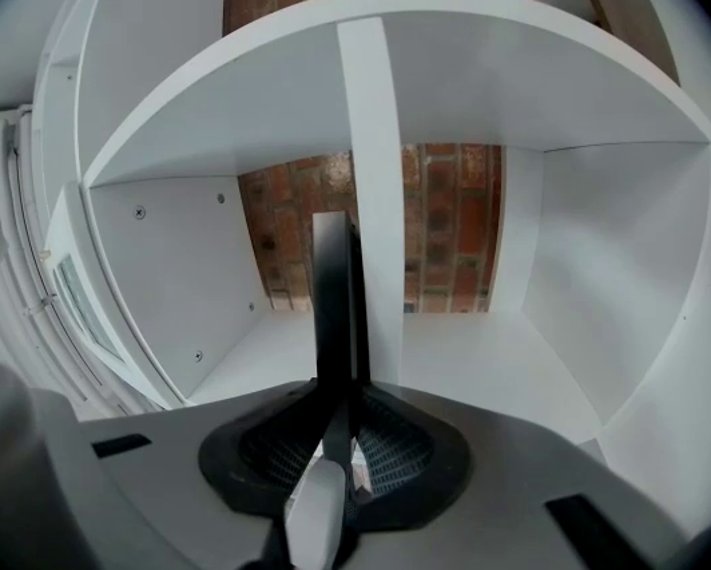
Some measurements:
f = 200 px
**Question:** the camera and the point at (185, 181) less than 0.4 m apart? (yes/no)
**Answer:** yes

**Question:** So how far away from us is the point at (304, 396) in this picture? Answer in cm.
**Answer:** 8.1

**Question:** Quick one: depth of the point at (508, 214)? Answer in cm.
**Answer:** 24.6

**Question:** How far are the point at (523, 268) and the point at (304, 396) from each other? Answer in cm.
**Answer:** 35.4

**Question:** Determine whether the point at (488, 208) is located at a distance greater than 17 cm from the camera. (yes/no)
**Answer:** yes

